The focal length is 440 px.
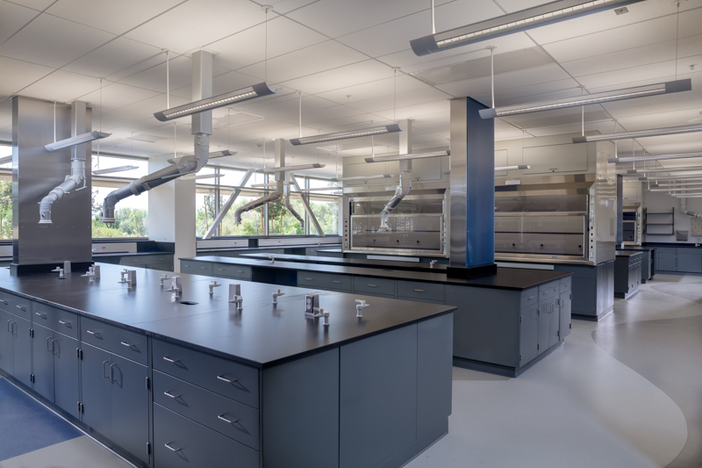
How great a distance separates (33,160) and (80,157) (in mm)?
491

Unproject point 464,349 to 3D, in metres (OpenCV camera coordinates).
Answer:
(1.09, 1.11, 4.23)

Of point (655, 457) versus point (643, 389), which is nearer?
point (655, 457)

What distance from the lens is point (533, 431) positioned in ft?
9.61

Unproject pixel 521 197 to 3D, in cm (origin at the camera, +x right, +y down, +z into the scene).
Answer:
(290, -63, 750)

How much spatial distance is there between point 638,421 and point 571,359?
4.83ft

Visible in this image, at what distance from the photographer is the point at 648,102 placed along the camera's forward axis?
5270 millimetres

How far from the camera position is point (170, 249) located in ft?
29.7

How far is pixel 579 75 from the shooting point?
14.5 ft

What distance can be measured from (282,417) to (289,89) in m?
3.92

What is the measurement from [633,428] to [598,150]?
477 cm

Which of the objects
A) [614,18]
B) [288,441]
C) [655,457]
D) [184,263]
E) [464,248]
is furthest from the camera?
[184,263]

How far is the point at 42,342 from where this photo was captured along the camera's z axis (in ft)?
10.6

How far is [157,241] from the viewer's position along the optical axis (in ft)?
30.8

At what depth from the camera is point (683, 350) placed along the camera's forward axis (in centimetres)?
489

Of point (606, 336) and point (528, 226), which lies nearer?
point (606, 336)

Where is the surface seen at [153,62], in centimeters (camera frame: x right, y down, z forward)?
(-185, -160, 412)

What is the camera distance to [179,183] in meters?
9.11

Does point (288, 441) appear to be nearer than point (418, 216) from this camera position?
Yes

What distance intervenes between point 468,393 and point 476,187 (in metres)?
2.50

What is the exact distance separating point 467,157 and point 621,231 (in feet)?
26.7

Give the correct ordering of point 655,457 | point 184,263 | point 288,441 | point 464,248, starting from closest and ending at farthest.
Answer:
point 288,441, point 655,457, point 464,248, point 184,263

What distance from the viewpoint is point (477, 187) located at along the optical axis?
5.20 metres
